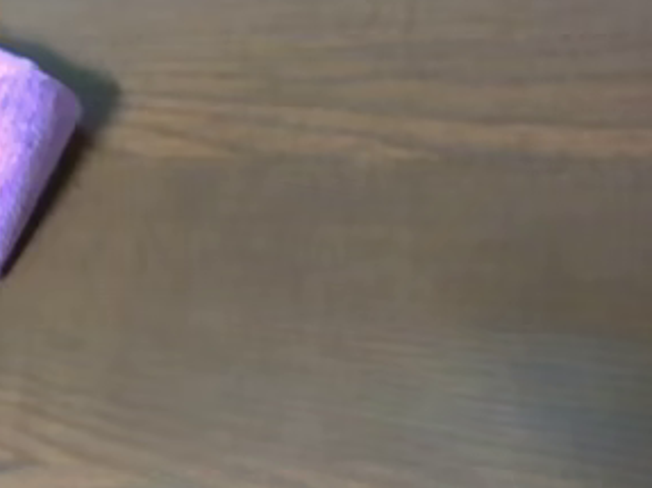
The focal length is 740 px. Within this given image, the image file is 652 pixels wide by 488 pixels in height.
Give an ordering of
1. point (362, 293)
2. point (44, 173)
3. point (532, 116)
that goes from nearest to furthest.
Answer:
point (362, 293) → point (532, 116) → point (44, 173)

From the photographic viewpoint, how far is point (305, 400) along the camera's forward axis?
0.320 m

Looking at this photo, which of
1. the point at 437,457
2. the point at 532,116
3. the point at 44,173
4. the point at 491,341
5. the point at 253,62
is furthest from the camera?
the point at 253,62

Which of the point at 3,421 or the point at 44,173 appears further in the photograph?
the point at 44,173

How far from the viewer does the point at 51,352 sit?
361 millimetres

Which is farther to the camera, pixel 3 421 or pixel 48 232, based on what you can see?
pixel 48 232

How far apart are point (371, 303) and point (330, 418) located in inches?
2.23

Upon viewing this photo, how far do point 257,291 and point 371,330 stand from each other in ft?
0.195

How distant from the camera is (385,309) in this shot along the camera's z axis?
0.336 m

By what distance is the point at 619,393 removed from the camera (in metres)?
0.297

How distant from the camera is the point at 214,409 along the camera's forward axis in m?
0.327

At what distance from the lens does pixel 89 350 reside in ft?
1.170

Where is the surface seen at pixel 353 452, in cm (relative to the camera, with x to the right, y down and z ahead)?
(1.1, 8.6, 30.4)

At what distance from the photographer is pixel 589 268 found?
1.069 ft

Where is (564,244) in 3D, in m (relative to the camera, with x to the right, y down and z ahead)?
(0.100, 0.001, 0.335)

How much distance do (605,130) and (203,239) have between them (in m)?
0.195

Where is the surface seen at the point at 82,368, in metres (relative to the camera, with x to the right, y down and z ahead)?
(-0.121, 0.062, 0.352)

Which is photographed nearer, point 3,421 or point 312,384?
point 312,384

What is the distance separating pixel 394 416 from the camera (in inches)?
12.17

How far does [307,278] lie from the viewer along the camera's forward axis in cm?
35.3

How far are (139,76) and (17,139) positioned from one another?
0.323 feet

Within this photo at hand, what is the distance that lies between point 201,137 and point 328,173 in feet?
0.269

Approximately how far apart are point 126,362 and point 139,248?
65 millimetres
